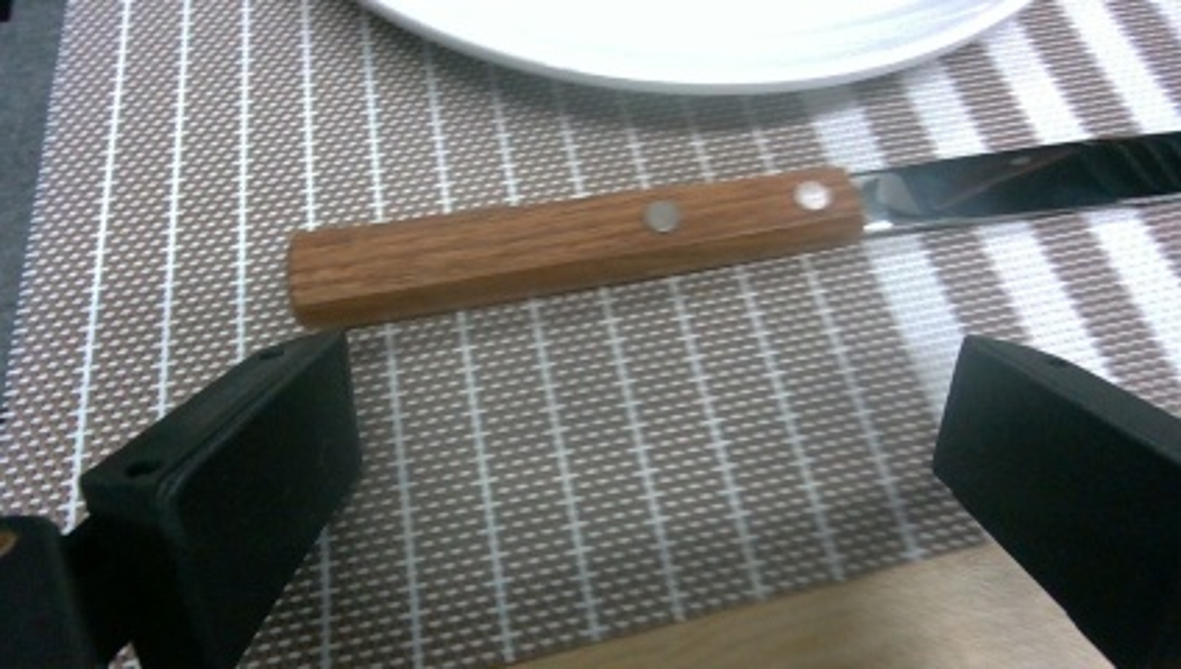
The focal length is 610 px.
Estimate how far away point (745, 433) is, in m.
0.10
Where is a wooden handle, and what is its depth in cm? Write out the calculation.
Pixel: (558, 243)
Endpoints: (287, 284), (861, 209)
Apparent size = √((861 - 287)² + (284 - 209)²) = 579 px
Actual size ≈ 9.7 cm
Distance = focal length · actual size / apparent size = 610 · 9.7 / 579 = 10.2 cm
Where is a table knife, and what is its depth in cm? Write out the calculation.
Pixel: (725, 221)
Endpoints: (730, 181), (740, 261)
Apparent size = √((740 - 730)² + (261 - 181)²) = 81 px
Actual size ≈ 1.4 cm
Distance = focal length · actual size / apparent size = 610 · 1.4 / 81 = 10.5 cm
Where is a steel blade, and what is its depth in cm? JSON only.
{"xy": [1029, 177], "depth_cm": 11.8}
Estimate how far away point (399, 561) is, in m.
0.09
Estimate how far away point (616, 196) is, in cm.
10.4
